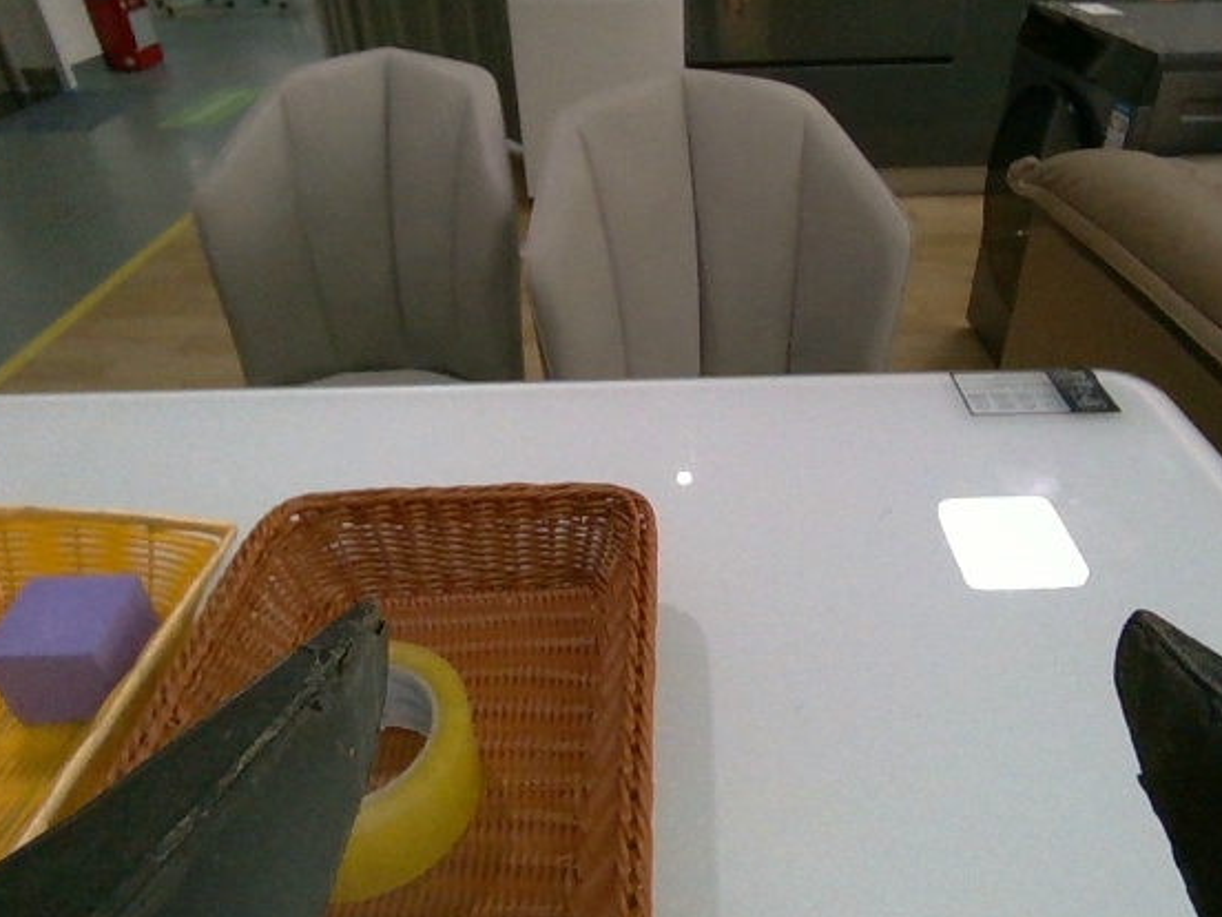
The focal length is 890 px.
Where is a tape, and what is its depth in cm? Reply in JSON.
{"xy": [410, 822], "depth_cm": 38.5}
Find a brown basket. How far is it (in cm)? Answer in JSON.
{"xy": [525, 581], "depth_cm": 56.1}
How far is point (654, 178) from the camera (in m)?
1.050
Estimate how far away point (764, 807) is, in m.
0.458
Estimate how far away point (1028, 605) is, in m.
0.590
